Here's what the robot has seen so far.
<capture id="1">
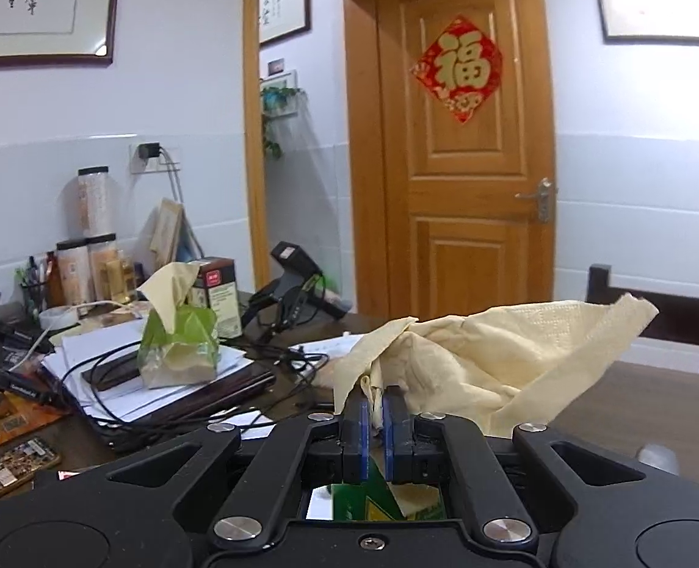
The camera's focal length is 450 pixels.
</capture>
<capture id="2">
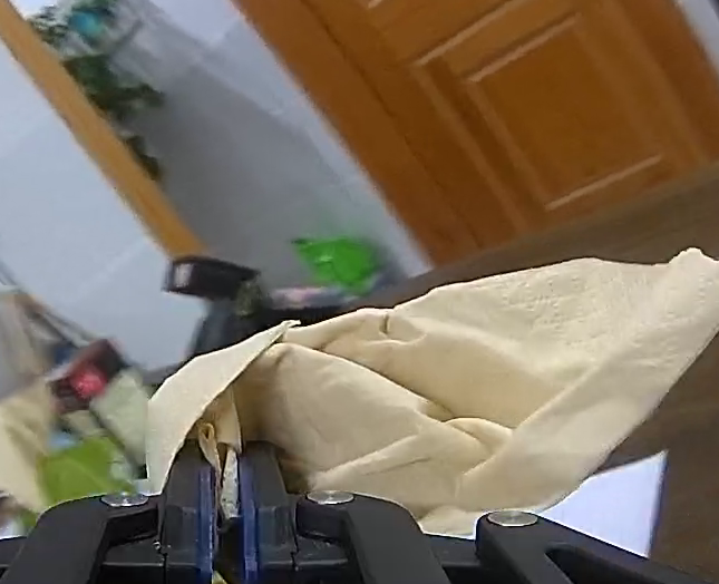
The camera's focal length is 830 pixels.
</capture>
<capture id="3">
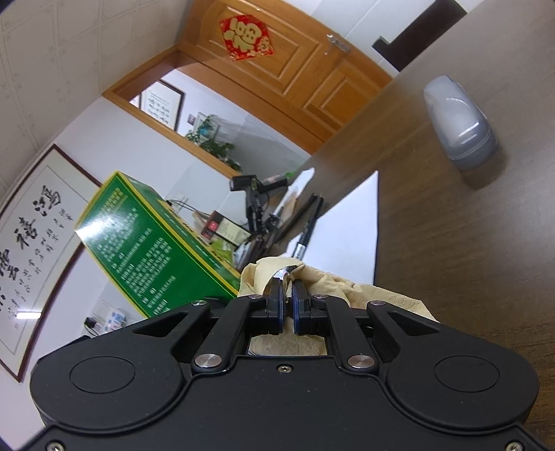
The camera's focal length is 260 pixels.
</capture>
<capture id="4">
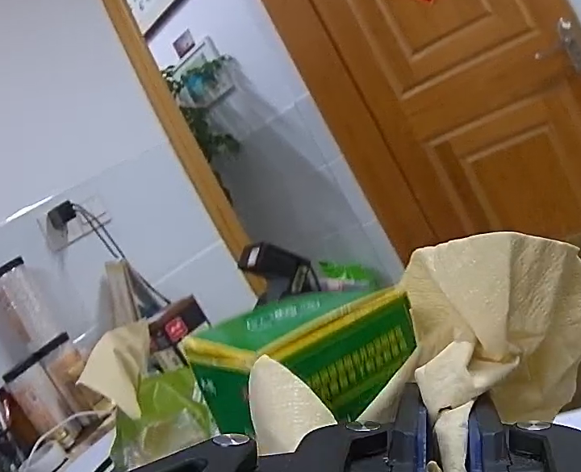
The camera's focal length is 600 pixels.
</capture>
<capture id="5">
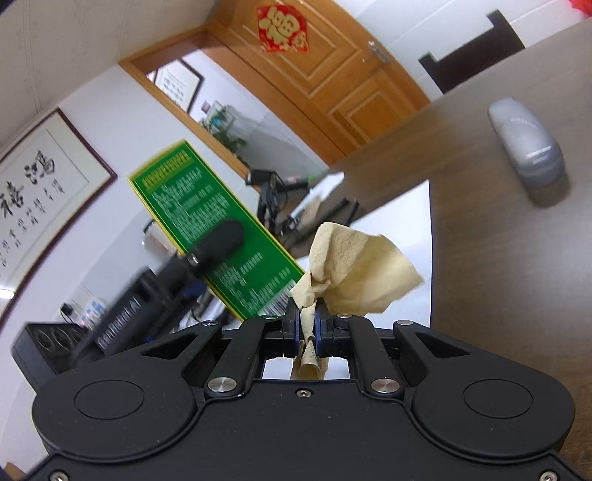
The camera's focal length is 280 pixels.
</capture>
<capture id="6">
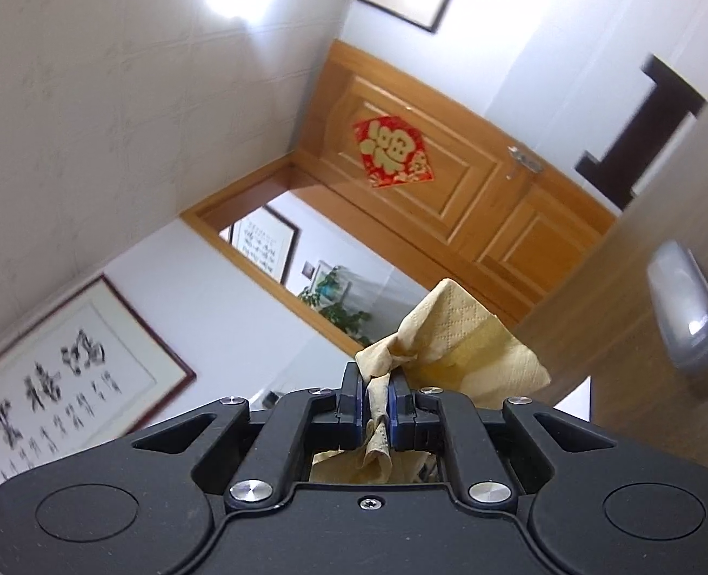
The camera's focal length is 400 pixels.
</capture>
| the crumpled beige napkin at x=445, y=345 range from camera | 5.6 inches |
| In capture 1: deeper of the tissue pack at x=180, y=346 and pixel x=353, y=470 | The tissue pack at x=180, y=346 |
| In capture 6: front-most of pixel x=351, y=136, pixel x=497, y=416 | Pixel x=497, y=416 |
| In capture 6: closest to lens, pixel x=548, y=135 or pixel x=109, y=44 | Pixel x=109, y=44 |
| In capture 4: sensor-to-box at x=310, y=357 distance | 5.6 inches |
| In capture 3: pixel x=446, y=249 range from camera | 6.0 inches |
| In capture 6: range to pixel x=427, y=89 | 66.3 inches |
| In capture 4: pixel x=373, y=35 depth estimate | 77.9 inches |
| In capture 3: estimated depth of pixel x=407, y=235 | 7.8 inches |
